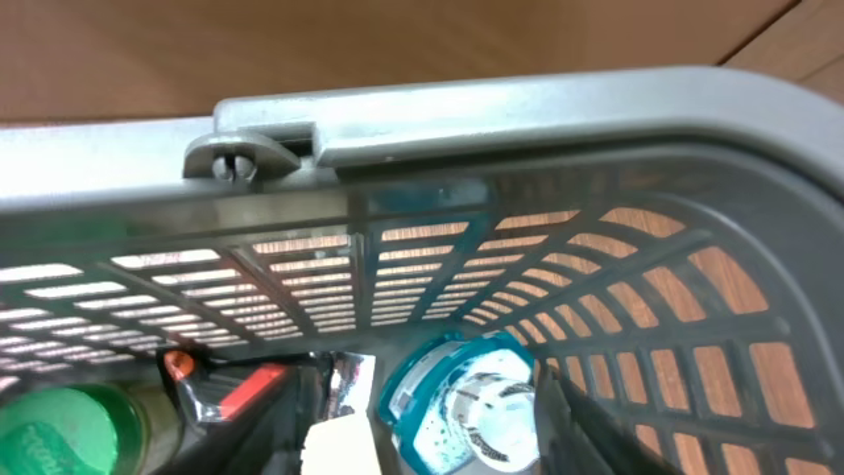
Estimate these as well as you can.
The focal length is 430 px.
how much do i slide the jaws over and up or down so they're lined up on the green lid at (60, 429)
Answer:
Relative to where the gripper currently aims, the green lid at (60, 429) lies 6.9 in to the left and 4.0 in down.
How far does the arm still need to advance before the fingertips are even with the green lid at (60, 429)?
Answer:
The remaining forward travel before the fingers are even with the green lid at (60, 429) is 2.9 in.
